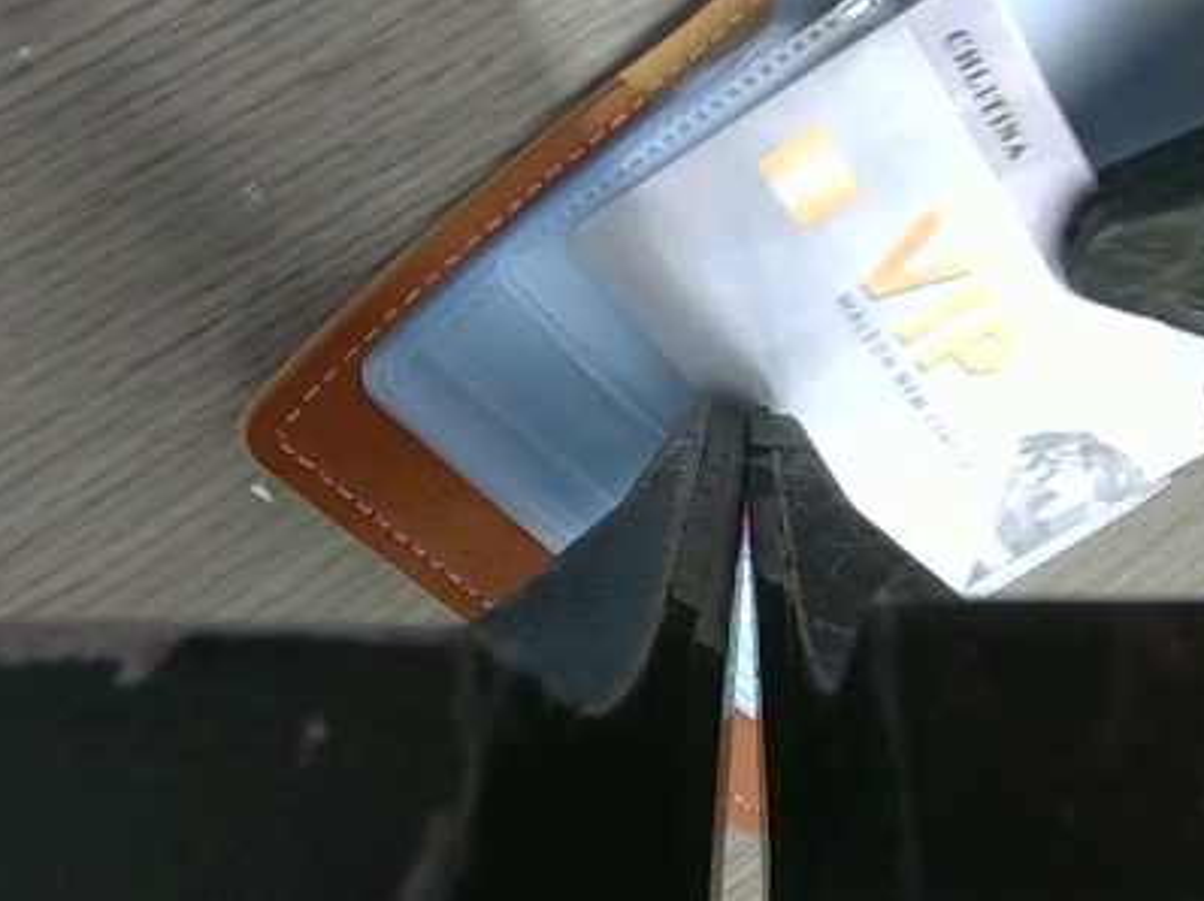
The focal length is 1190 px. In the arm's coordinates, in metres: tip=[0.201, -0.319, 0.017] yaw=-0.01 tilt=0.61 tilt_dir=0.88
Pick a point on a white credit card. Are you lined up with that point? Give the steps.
White credit card: at (836, 267)
Where the gripper would land if lowered vertically: (710, 405)
Error right in the image ≈ 0.013 m
Error up in the image ≈ 0.021 m
Image right, in the arm's axes = (cos(yaw), sin(yaw)) = (cos(-0.01), sin(-0.01)) = (1.000, -0.010)
Image up, in the arm's axes = (-sin(yaw), cos(yaw)) = (0.010, 1.000)
Move = error right · image right + error up · image up = 0.013 · (1.000, -0.010) + 0.021 · (0.010, 1.000) = (0.013, 0.021) m
Target = tip + move = (0.201, -0.319) + (0.013, 0.021) = (0.214, -0.298) m
Distance to move = √(0.013² + 0.021²) = 0.025 m
Lined up (within 0.02 m)? 0.025 ≥ 0.02, so no
